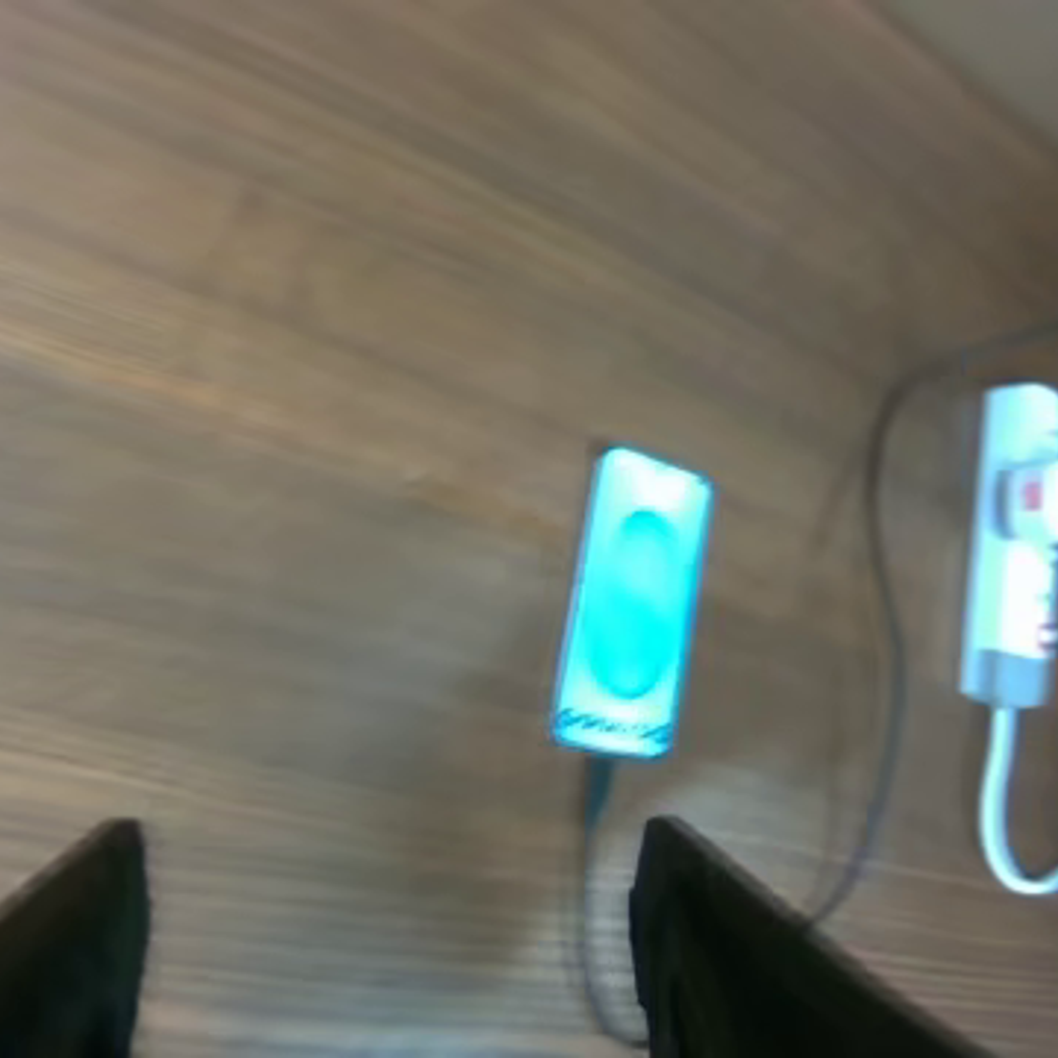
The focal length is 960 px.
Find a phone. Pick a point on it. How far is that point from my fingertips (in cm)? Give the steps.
Where the fingertips would meet: at (390, 868), depth ≈ 9.5 cm
Phone: at (648, 504), depth ≈ 47.3 cm
Forward = object depth − fingertip depth = 47.3 − 9.5 = 37.8 cm
Right of the fingertips ≈ 12.4 cm
Down from the fingertips ≈ -4.7 cm
Total distance = √(forward² + right² + down²) = √(37.8² + 12.4² + (-4.7)²) = 40.1 cm
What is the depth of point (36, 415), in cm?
34.6
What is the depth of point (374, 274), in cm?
41.2
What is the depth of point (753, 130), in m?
0.524
